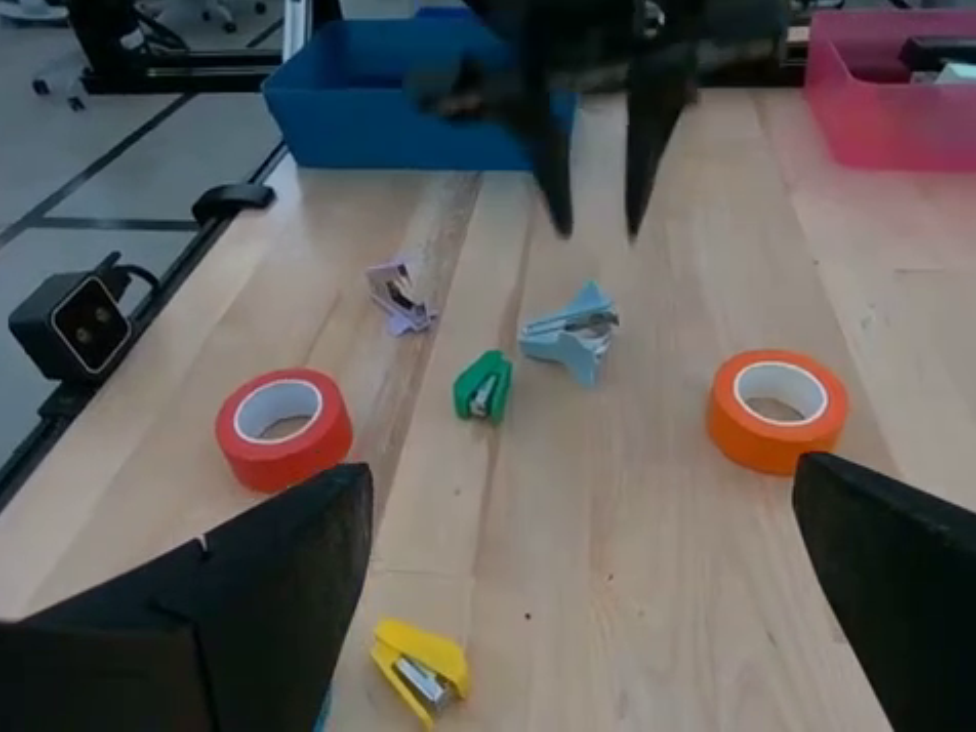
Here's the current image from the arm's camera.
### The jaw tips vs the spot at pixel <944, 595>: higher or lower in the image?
Higher.

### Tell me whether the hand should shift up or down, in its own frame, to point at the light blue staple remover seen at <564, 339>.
Down.

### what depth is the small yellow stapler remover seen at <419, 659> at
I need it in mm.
Around 237 millimetres.

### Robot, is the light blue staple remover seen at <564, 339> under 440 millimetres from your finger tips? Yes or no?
Yes.

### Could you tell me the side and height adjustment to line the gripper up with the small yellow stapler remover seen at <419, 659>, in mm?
47 millimetres to the left, 126 millimetres down.

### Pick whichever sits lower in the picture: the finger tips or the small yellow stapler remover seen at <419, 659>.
The small yellow stapler remover seen at <419, 659>.

